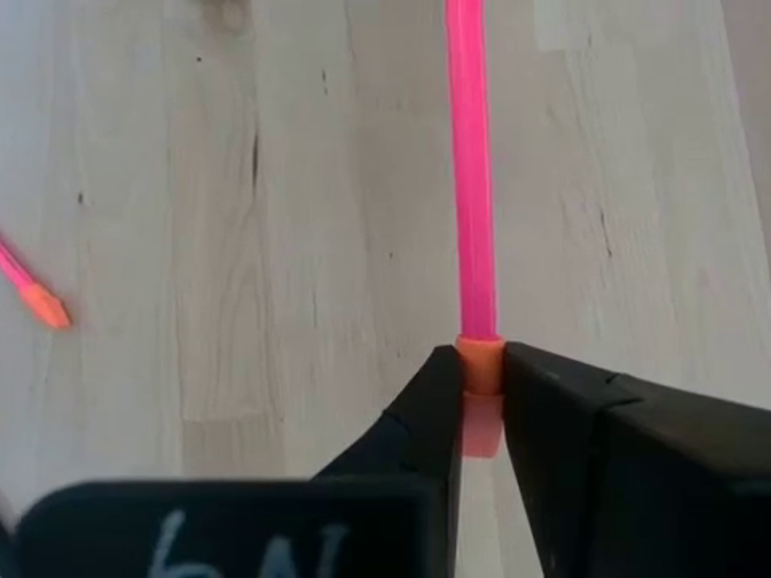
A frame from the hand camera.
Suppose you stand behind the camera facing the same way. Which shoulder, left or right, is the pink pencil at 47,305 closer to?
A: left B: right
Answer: A
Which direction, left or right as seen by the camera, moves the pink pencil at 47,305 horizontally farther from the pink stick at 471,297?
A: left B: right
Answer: A
